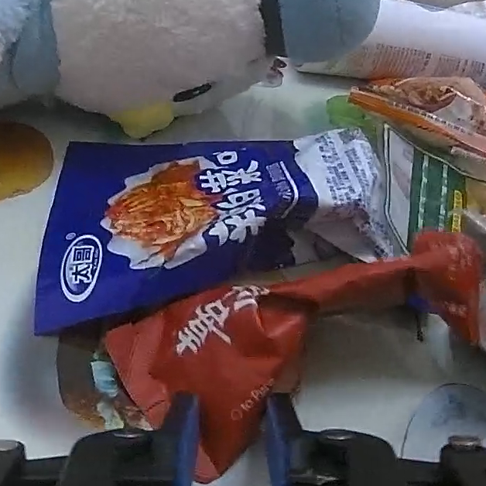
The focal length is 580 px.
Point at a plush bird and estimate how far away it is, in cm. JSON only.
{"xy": [142, 15], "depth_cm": 21.4}
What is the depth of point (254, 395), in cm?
16.5
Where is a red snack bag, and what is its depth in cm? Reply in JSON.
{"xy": [224, 343], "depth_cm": 17.2}
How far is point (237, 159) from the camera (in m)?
0.237
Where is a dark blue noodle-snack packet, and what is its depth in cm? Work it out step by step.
Position in the image: (146, 224)
Endpoints: (42, 242), (378, 166)
Span in the image = sqrt((378 - 42)**2 + (242 - 166)**2) = 344 px
Actual span ~ 13.5 cm
Distance = focal length * actual span / span in the image = 580 * 13.5 / 344 = 22.8 cm
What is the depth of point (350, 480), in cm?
8.7
